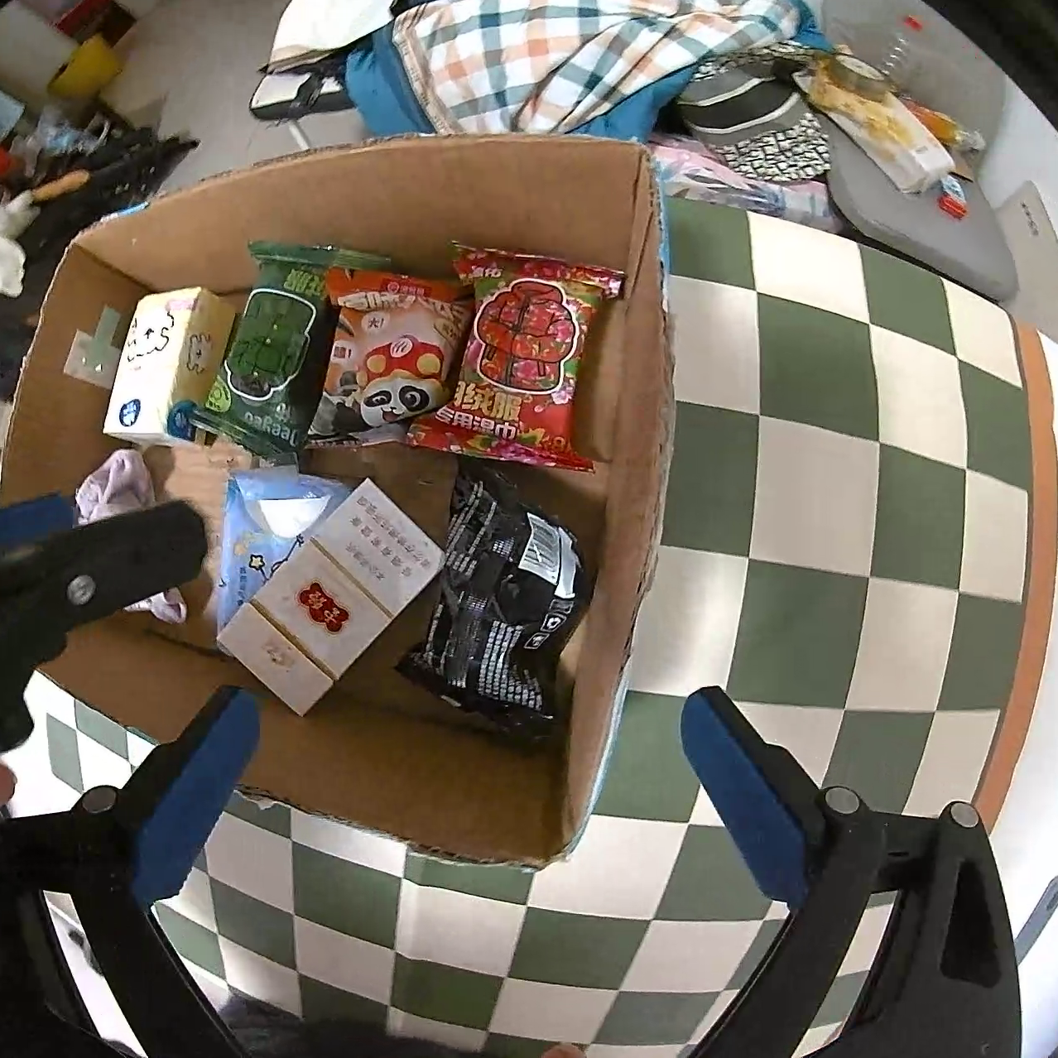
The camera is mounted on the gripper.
Versus the black pouch, is the blue tissue pack further right or further left in the image?
Answer:
left
Can you tell me if the white carton at (332, 607) is right or left of the black pouch in this shot?
Answer:
left
Based on the photo, is the white carton at (332, 607) narrow enough to grip with fingers that open to 2.3 centimetres? Return a boolean.
Answer:
false
